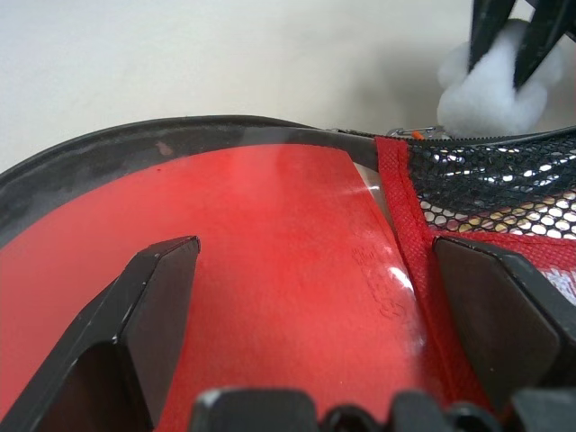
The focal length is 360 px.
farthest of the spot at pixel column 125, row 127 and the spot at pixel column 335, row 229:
the spot at pixel column 125, row 127
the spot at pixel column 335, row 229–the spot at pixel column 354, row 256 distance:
0.9 cm
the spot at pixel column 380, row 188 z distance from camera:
11.2 cm
